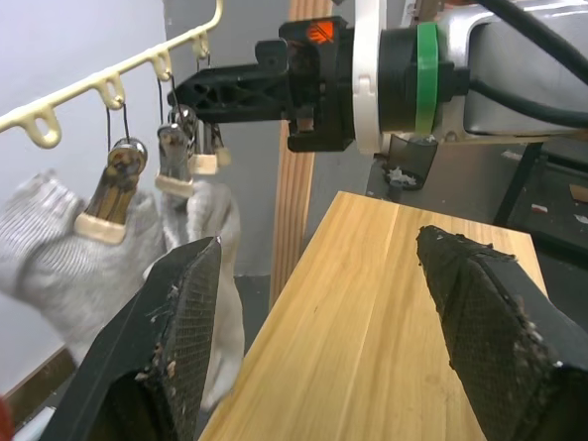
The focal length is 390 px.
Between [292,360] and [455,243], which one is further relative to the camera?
[292,360]

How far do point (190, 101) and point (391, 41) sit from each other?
0.095 meters

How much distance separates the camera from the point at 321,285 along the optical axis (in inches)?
17.23

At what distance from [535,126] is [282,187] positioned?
0.378 m

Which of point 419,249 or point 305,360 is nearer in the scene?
point 419,249

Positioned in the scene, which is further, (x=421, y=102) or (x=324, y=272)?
(x=324, y=272)

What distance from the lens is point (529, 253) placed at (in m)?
0.514

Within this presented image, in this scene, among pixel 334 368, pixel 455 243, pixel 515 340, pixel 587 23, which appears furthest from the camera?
pixel 334 368

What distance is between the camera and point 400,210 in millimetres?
583

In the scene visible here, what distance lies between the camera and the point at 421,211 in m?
0.583

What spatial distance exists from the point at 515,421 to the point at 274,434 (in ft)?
0.895

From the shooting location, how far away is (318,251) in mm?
490

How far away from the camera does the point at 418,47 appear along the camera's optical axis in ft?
0.517

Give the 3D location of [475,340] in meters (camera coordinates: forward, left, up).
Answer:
(0.075, -0.035, -0.023)

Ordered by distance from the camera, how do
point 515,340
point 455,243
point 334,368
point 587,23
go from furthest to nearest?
1. point 334,368
2. point 587,23
3. point 455,243
4. point 515,340

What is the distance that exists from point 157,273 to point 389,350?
0.334 meters

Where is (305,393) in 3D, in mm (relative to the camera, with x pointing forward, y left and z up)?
(327, -9, -145)

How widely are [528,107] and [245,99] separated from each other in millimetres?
117

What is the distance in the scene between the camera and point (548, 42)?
0.129m

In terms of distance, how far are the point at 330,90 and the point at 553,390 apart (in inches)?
5.53

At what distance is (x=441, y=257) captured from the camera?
0.091 meters

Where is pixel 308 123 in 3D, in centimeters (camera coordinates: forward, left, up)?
(17.7, -0.6, 4.5)

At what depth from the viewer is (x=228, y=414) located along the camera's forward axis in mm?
309
